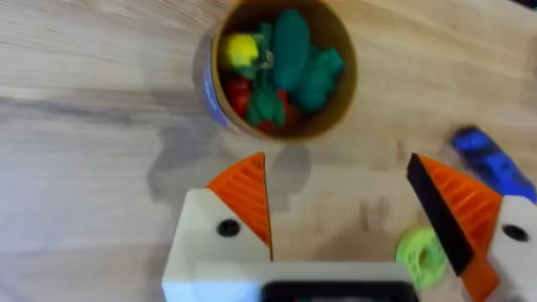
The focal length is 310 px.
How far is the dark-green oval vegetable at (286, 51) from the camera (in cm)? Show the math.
Real size: about 3.4 cm
Endpoints: (273, 51), (310, 51)
Size in the image = 310 - 273 = 37 px
Distance = focal length * real size / size in the image = 310 * 3.4 / 37 = 28.5 cm
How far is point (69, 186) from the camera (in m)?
0.287
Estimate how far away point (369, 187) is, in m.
0.427
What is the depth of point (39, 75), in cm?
27.3
